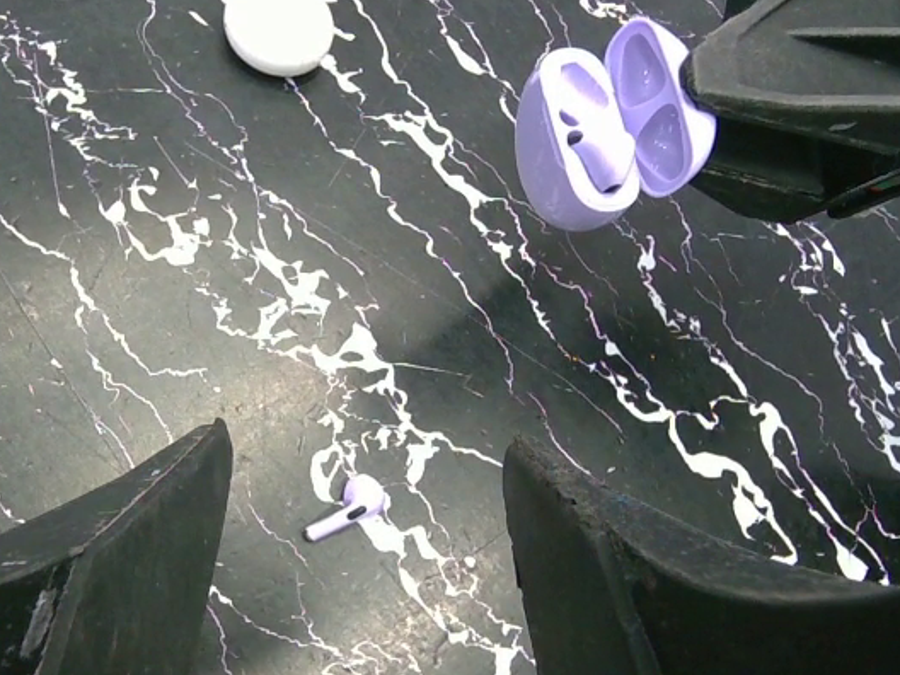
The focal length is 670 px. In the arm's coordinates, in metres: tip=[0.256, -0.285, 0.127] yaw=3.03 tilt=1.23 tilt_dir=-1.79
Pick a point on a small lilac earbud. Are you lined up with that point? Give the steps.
Small lilac earbud: pixel (367, 500)
Spot straight below the gripper: (280, 505)
Offset right in the image ≈ 0.031 m
Offset up in the image ≈ 0.002 m
Image right, in the arm's axes = (cos(yaw), sin(yaw)) = (cos(3.03), sin(3.03)) = (-0.994, 0.111)
Image up, in the arm's axes = (-sin(yaw), cos(yaw)) = (-0.111, -0.994)
Move = offset right · image right + offset up · image up = 0.031 · (-0.994, 0.111) + 0.002 · (-0.111, -0.994) = (-0.031, 0.001) m
Goal = tip + move = (0.256, -0.285) + (-0.031, 0.001) = (0.225, -0.284) m
Distance to move = √((-0.031)² + 0.001²) = 0.031 m
Lined up (within 0.02 m)? 0.031 ≥ 0.02, so no
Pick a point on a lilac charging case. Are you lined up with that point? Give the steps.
Lilac charging case: pixel (612, 128)
Spot straight below the gripper: (280, 505)
Offset right in the image ≈ 0.061 m
Offset up in the image ≈ 0.083 m
Image right, in the arm's axes = (cos(yaw), sin(yaw)) = (cos(3.03), sin(3.03)) = (-0.994, 0.111)
Image up, in the arm's axes = (-sin(yaw), cos(yaw)) = (-0.111, -0.994)
Move = offset right · image right + offset up · image up = 0.061 · (-0.994, 0.111) + 0.083 · (-0.111, -0.994) = (-0.070, -0.076) m
Goal = tip + move = (0.256, -0.285) + (-0.070, -0.076) = (0.186, -0.361) m
Distance to move = √((-0.070)² + (-0.076)²) = 0.103 m
Lined up (within 0.02 m)? 0.103 ≥ 0.02, so no
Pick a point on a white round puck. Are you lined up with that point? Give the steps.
White round puck: pixel (278, 23)
Spot straight below the gripper: (280, 505)
Offset right in the image ≈ -0.014 m
Offset up in the image ≈ 0.209 m
Image right, in the arm's axes = (cos(yaw), sin(yaw)) = (cos(3.03), sin(3.03)) = (-0.994, 0.111)
Image up, in the arm's axes = (-sin(yaw), cos(yaw)) = (-0.111, -0.994)
Move = offset right · image right + offset up · image up = -0.014 · (-0.994, 0.111) + 0.209 · (-0.111, -0.994) = (-0.009, -0.209) m
Goal = tip + move = (0.256, -0.285) + (-0.009, -0.209) = (0.247, -0.494) m
Distance to move = √((-0.009)² + (-0.209)²) = 0.209 m
Lined up (within 0.02 m)? 0.209 ≥ 0.02, so no
